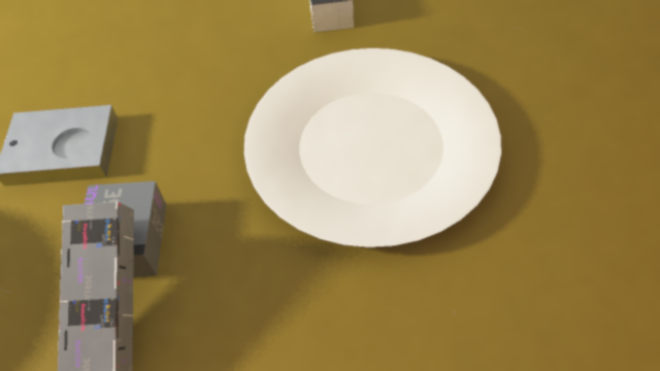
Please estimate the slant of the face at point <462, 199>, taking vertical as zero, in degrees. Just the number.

77

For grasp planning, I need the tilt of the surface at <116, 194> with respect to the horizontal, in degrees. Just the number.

0

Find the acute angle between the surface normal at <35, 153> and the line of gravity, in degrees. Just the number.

0

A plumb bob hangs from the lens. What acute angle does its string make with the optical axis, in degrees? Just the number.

36

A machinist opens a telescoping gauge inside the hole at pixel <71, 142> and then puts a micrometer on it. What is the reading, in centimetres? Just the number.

3.6

